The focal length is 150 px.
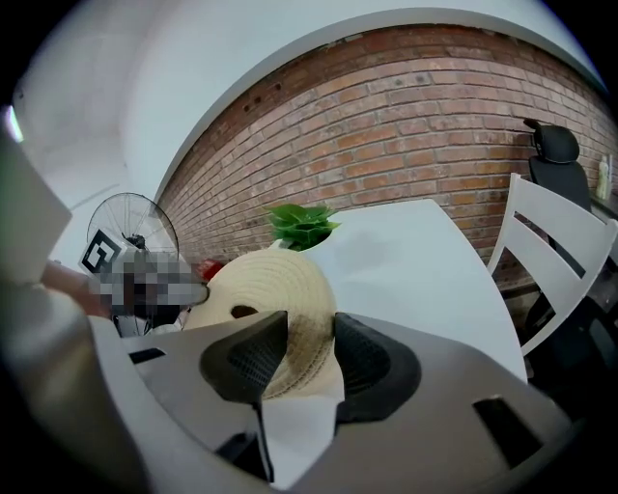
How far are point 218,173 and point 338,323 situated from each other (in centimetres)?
107.8

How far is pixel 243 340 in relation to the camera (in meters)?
0.06

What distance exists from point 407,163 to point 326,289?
60.1 centimetres

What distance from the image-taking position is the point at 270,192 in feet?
2.47

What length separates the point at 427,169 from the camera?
1.422 ft

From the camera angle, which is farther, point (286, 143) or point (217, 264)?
point (217, 264)

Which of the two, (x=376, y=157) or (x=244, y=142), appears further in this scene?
(x=244, y=142)

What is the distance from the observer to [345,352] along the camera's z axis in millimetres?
90

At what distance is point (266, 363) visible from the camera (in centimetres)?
8.1

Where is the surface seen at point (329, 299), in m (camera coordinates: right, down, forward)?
(0.017, 0.047, 0.117)

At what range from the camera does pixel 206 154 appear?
0.77 metres

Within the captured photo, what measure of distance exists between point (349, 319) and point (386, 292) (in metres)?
0.17

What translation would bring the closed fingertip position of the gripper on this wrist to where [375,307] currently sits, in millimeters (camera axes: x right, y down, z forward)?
(110, 47, 101)

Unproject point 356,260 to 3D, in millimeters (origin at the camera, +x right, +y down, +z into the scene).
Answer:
(108, 40, 323)

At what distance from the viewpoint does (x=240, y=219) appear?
0.95m

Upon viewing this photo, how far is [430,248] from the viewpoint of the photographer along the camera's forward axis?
262 mm

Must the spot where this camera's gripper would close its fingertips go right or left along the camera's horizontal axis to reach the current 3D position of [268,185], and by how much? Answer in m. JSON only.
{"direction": "left", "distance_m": 0.208}

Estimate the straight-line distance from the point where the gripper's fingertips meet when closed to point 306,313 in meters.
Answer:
0.008

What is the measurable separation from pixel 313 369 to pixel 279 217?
0.23 m

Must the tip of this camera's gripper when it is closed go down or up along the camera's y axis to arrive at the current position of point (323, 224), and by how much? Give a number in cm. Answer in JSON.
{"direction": "up", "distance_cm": 8.5}

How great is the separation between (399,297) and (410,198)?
1.624ft

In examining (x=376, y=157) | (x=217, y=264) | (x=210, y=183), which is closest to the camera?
(x=376, y=157)

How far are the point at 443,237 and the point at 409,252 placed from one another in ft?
0.33

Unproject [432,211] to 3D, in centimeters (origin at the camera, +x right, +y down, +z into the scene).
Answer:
(38.7, -10.0, 37.6)

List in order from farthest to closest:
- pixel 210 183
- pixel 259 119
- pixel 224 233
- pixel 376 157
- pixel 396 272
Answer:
pixel 224 233 → pixel 210 183 → pixel 259 119 → pixel 376 157 → pixel 396 272

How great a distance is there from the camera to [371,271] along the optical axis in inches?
10.91
